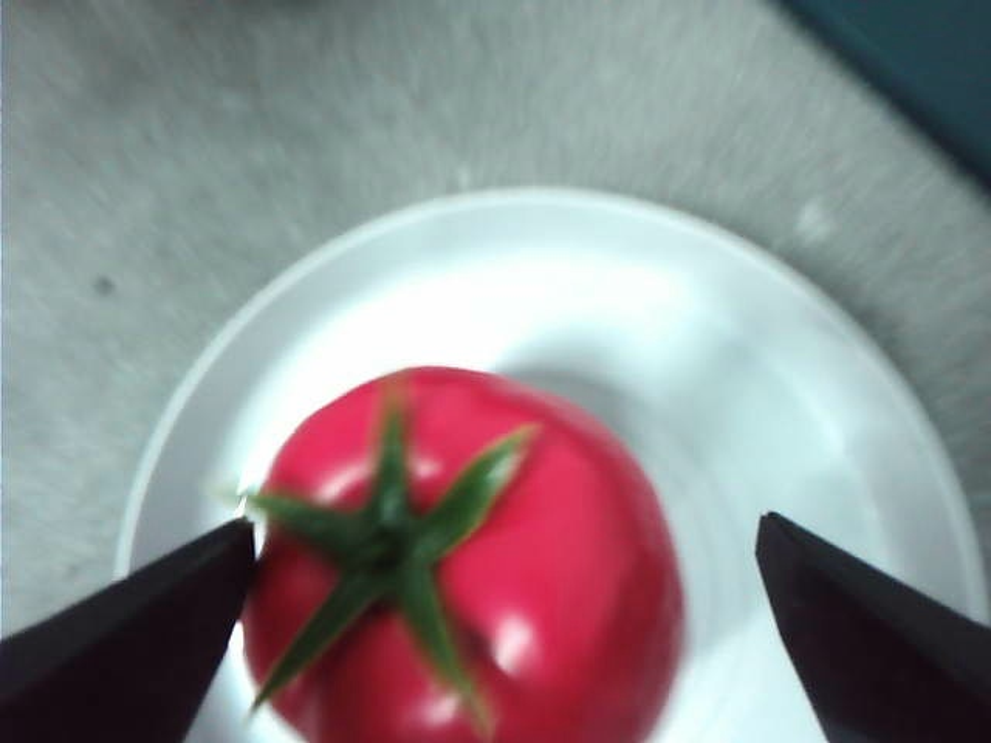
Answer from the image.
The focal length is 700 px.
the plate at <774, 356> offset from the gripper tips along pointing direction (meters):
0.048
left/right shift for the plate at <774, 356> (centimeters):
right: 6.1
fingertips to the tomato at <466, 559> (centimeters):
2.2
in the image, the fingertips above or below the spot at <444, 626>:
above
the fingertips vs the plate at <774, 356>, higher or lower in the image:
lower
